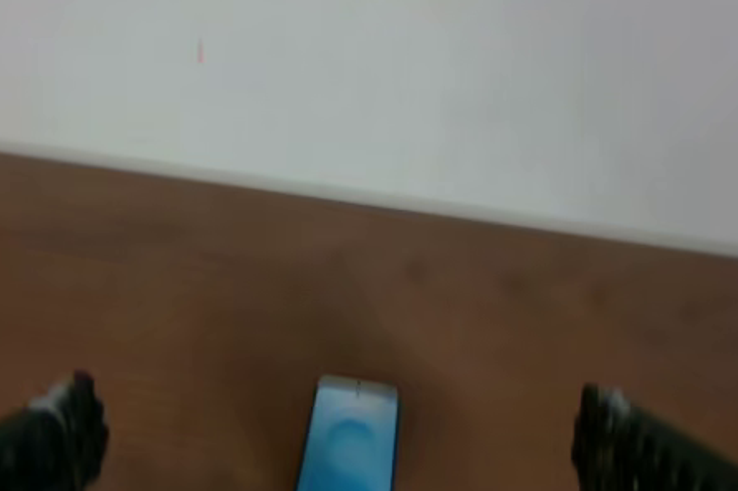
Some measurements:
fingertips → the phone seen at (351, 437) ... 377 millimetres
